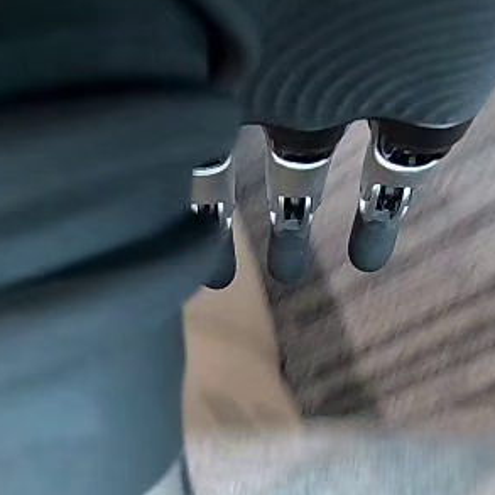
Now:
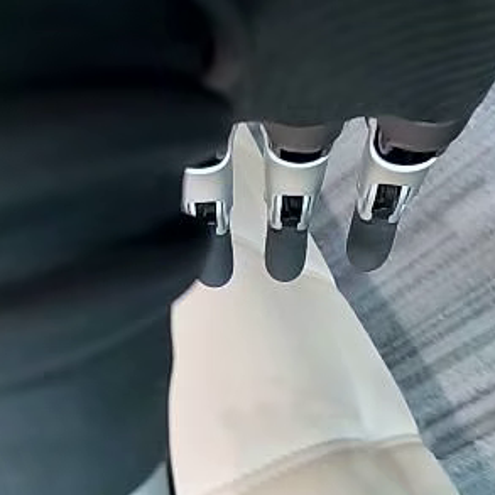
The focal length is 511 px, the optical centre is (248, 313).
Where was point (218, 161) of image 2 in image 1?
on the gripper
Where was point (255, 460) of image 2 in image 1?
out of view
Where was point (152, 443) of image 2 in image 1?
on the gripper
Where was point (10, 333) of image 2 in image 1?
on the gripper
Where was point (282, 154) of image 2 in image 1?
on the gripper
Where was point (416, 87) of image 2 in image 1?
on the gripper
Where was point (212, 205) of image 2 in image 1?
on the gripper
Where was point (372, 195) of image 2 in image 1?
on the gripper
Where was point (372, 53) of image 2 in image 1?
on the gripper
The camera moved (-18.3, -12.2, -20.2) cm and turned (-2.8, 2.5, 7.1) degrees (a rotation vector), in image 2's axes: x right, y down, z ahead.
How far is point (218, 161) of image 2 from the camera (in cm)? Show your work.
In image 1: it moves with the camera, so can't triangulate
Depth by eye ≈ 13.4 cm
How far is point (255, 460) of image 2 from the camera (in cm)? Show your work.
In image 1: out of view, so can't triangulate
Depth by eye ≈ 30.8 cm
